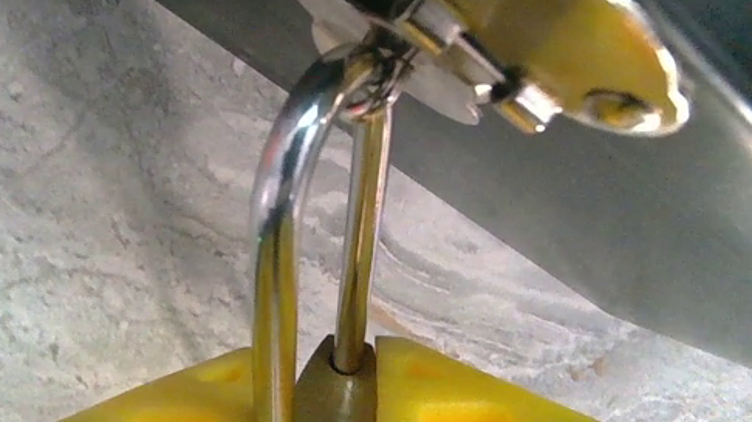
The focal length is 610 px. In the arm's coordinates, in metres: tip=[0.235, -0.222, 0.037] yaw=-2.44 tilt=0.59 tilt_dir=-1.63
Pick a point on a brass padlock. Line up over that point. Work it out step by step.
Brass padlock: pixel (333, 419)
Spot straight below the gripper: (307, 374)
Gap right in the image: about -0.003 m
Gap up in the image: about 0.001 m
Image right, in the arm's axes = (cos(yaw), sin(yaw)) = (cos(-2.44), sin(-2.44)) = (-0.764, -0.645)
Image up, in the arm's axes = (-sin(yaw), cos(yaw)) = (0.645, -0.764)
Move = gap right * image right + gap up * image up = -0.003 * (-0.764, -0.645) + 0.001 * (0.645, -0.764) = (0.003, 0.001) m
Target = tip + move = (0.235, -0.222) + (0.003, 0.001) = (0.238, -0.221) m
Distance to move = sqrt(0.003^2 + 0.001^2) = 0.003 m
Lined up to begin with (within 0.02 m)? 0.003 < 0.02, so yes
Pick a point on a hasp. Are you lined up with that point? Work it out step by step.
Hasp: pixel (531, 42)
Spot straight below the gripper: (307, 374)
Gap right in the image: about 0.000 m
Gap up in the image: about 0.045 m
Image right, in the arm's axes = (cos(yaw), sin(yaw)) = (cos(-2.44), sin(-2.44)) = (-0.764, -0.645)
Image up, in the arm's axes = (-sin(yaw), cos(yaw)) = (0.645, -0.764)
Move = gap right * image right + gap up * image up = 0.000 * (-0.764, -0.645) + 0.045 * (0.645, -0.764) = (0.029, -0.034) m
Target = tip + move = (0.235, -0.222) + (0.029, -0.034) = (0.264, -0.256) m
Distance to move = sqrt(0.029^2 + (-0.034)^2) = 0.045 m
Lined up (within 0.02 m)? 0.045 >= 0.02, so no
